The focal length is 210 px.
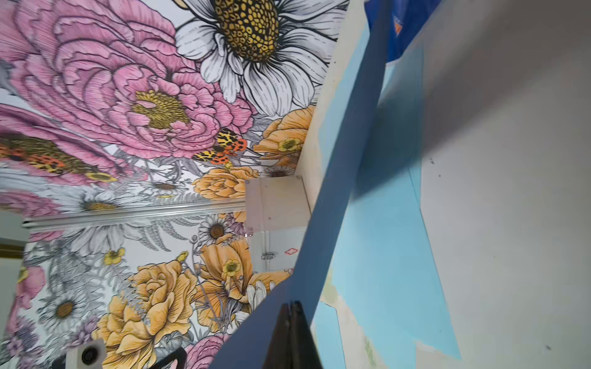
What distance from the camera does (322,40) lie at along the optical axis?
309 millimetres

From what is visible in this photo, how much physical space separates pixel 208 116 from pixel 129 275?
65.3 centimetres

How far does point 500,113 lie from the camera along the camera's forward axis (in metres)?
0.111

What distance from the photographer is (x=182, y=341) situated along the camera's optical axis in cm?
68.3

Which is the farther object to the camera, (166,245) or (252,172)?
(166,245)

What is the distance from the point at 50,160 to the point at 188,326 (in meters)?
0.576

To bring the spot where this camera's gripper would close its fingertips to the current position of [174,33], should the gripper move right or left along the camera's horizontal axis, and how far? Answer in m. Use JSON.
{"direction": "left", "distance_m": 0.152}

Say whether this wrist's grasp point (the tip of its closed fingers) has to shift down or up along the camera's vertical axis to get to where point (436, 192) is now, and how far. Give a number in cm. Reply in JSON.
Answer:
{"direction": "up", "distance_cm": 5.1}

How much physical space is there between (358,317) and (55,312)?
0.953m

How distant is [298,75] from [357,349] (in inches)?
16.97

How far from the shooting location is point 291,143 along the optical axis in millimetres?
538

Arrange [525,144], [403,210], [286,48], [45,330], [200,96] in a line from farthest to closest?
[45,330] → [200,96] → [286,48] → [403,210] → [525,144]

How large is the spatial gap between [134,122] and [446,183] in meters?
0.495

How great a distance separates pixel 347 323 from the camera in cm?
35.5

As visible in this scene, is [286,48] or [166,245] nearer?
[286,48]

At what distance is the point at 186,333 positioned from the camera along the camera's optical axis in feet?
2.272

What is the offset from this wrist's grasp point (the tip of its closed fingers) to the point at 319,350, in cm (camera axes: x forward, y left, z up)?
(48.8, -8.2, -36.4)

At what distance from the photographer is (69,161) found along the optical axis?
0.475 m

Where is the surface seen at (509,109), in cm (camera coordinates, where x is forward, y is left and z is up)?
(10.8, -11.4, 4.1)

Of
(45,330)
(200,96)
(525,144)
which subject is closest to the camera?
(525,144)

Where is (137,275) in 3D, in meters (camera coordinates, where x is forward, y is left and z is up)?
(0.728, 0.538, -0.271)

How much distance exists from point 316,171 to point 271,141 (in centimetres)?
14.9

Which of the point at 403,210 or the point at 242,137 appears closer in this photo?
the point at 403,210

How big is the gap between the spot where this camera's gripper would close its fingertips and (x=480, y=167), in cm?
13.4

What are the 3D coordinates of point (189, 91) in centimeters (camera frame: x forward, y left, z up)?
(35.5, 17.3, 16.1)

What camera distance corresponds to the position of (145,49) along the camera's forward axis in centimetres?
28.2

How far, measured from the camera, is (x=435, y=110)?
5.91 inches
